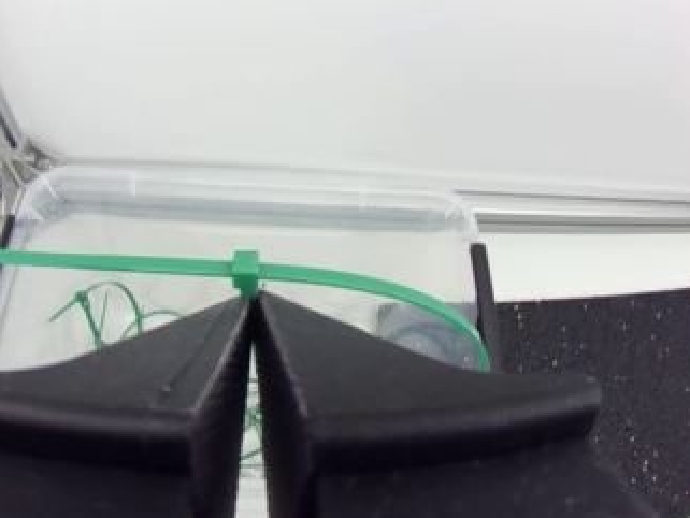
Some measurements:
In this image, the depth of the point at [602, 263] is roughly 0.520 m.
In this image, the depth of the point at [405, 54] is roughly 0.356 m.
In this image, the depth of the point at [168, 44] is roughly 0.328 m.
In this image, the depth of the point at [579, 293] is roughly 0.496 m.
